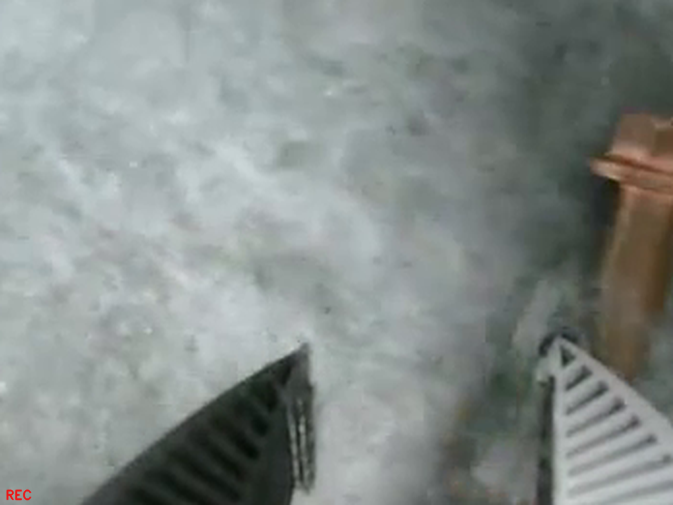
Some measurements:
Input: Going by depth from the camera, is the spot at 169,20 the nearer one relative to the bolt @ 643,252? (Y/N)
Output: N
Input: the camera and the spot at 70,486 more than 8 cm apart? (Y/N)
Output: Y
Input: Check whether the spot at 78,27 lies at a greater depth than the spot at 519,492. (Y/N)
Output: Y
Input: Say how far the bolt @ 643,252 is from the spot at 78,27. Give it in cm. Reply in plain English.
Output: Looks like 10.8 cm.
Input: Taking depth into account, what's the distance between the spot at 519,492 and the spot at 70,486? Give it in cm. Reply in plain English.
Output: I'd say 8.5 cm.
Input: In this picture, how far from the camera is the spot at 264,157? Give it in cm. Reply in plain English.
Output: It's 15.3 cm away.
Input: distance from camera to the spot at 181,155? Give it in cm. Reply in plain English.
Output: 15.8 cm.
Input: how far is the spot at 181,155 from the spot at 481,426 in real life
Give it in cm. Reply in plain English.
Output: Estimated: 7.1 cm.
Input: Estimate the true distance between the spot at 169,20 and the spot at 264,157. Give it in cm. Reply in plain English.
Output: Estimated: 3.1 cm.
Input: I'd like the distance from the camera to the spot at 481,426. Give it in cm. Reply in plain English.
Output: Approximately 14.2 cm.
